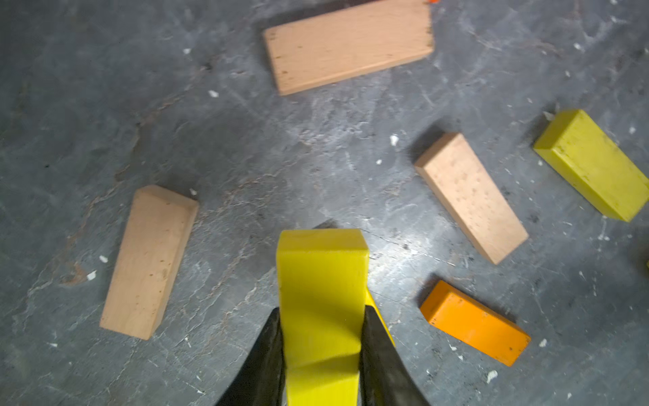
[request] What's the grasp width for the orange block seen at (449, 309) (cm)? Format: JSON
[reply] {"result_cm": 2.9}
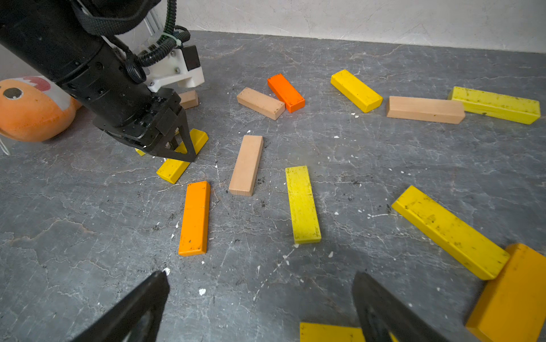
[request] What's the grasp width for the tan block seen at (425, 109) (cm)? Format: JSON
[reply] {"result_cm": 3.1}
